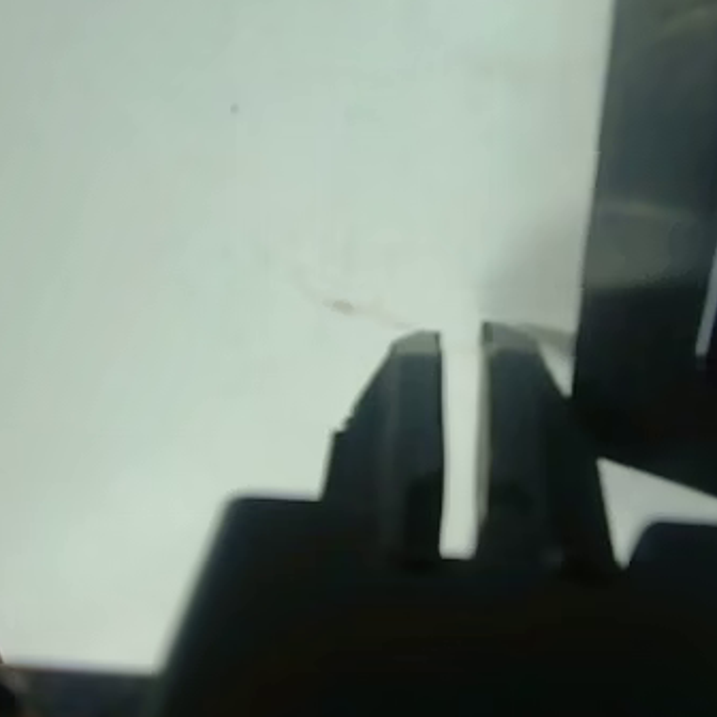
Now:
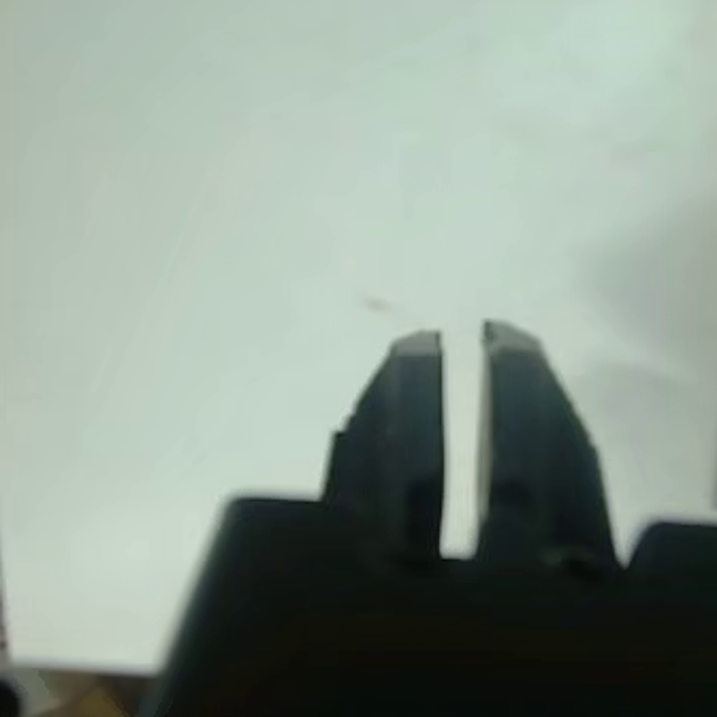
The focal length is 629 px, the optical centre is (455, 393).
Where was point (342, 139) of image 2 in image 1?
[238, 108]
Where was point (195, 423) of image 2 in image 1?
[146, 454]
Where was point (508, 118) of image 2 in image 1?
[450, 54]
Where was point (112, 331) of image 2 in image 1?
[23, 365]
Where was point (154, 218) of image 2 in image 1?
[34, 232]
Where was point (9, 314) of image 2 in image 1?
out of view
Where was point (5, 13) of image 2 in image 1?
out of view
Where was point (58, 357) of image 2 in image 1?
out of view
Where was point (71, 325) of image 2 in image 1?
out of view
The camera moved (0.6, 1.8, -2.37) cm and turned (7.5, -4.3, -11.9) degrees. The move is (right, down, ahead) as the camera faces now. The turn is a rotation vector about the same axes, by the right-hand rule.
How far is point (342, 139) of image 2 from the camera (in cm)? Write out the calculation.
Match in image 1: (238, 108)
Lens distortion: small
With the camera's turn undone = (238, 108) rotated by (-7.5, 4.3, 11.9) degrees = (349, 175)
Shift in y = 175 - 139 = 36 px
Pixels from centre = 175 - 393 = -218 px
Depth = (focal length * move down - pixels from centre * move ahead) / shift = (629 * 1.8 - (-218) * (-2.37)) / 36 = (1132.2 - 516.66) / 36 = 615.54 / 36 = 17.1 cm
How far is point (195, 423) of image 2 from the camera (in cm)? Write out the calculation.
Match in image 1: (146, 454)
Lens distortion: small
With the camera's turn undone = (146, 454) rotated by (-7.5, 4.3, 11.9) degrees = (184, 475)
Shift in y = 475 - 423 = 52 px
Pixels from centre = 475 - 393 = 82 px
Depth = (focal length * move down - pixels from centre * move ahead) / shift = (629 * 1.8 - 82 * (-2.37)) / 52 = (1132.2 - (-194.34)) / 52 = 1326.54 / 52 = 25.5 cm
